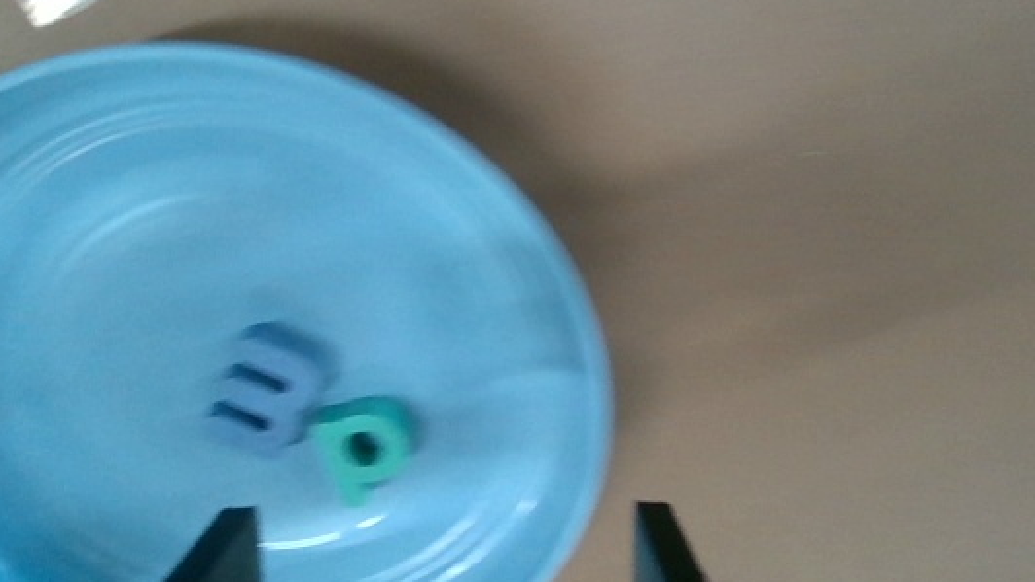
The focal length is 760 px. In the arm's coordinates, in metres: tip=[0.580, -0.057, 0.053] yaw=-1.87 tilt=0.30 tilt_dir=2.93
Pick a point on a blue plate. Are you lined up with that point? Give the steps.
Blue plate: pixel (125, 240)
Where the gripper would land: (453, 397)
Error right in the image ≈ -0.081 m
Error up in the image ≈ 0.050 m
Image right, in the arm's axes = (cos(yaw), sin(yaw)) = (cos(-1.87), sin(-1.87)) = (-0.295, -0.956)
Image up, in the arm's axes = (-sin(yaw), cos(yaw)) = (0.956, -0.295)
Move = error right × image right + error up × image up = -0.081 × (-0.295, -0.956) + 0.050 × (0.956, -0.295) = (0.072, 0.063) m
New position = tip + move = (0.580, -0.057) + (0.072, 0.063) = (0.652, 0.006) m
Length of the move = √(0.072² + 0.063²) = 0.096 m
Lined up (within 0.02 m)? 0.096 ≥ 0.02, so no
